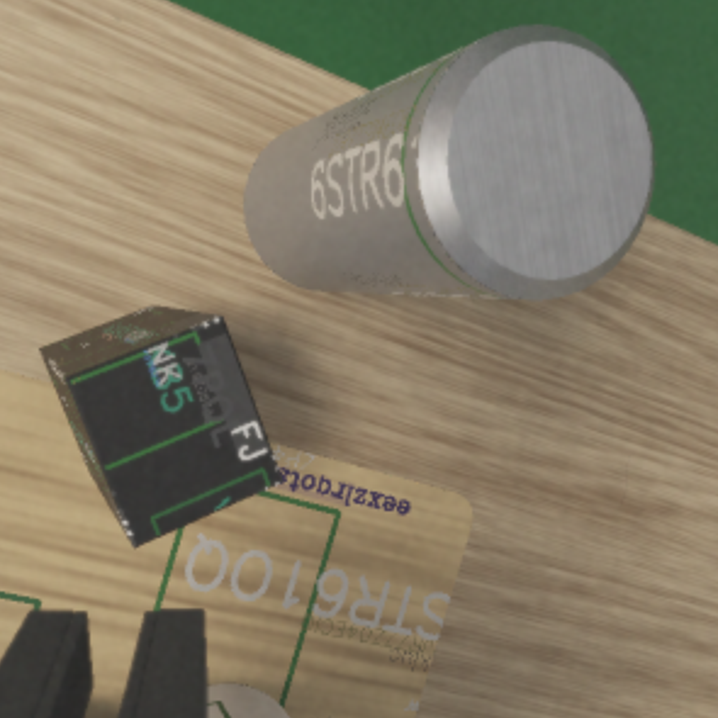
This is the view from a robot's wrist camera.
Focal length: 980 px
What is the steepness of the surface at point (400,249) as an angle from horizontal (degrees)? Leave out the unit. 90
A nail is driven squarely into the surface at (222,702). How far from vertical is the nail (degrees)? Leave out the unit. 90
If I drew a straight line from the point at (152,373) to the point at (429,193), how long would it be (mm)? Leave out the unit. 71
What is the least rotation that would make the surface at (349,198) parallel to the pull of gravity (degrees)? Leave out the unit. 0
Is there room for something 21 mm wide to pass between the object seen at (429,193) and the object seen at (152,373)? Yes.
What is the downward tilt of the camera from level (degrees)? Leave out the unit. 68
